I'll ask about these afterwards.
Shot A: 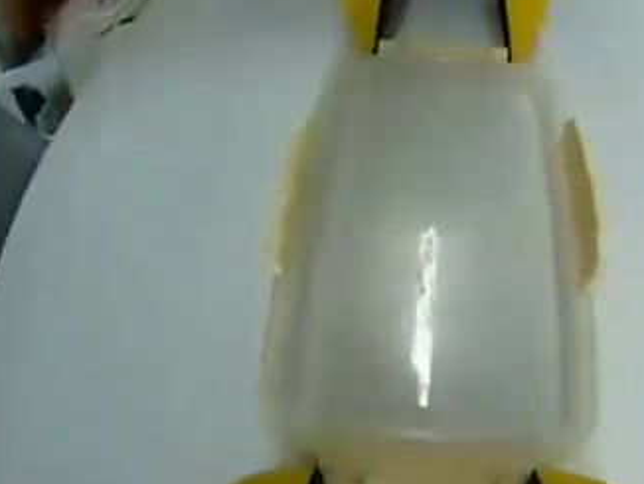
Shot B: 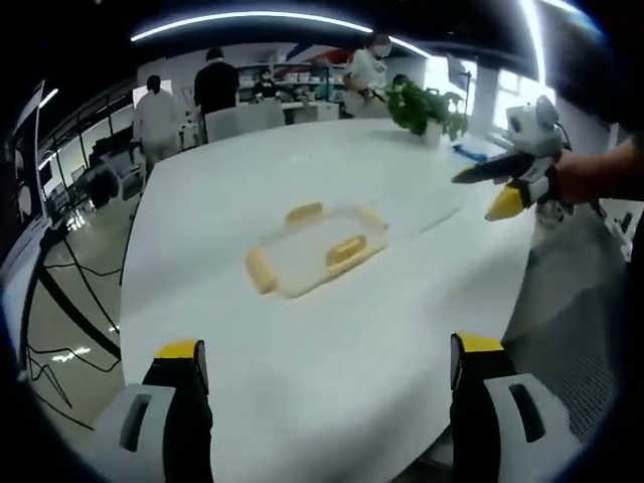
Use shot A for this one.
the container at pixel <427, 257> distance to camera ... 0.145 m
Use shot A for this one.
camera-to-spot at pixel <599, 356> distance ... 0.116 m
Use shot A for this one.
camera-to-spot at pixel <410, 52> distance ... 0.201 m
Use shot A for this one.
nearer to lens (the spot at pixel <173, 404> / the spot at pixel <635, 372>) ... The spot at pixel <635, 372>
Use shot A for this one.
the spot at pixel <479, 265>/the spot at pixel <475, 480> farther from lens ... The spot at pixel <479, 265>
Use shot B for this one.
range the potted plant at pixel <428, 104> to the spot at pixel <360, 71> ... 0.998 m
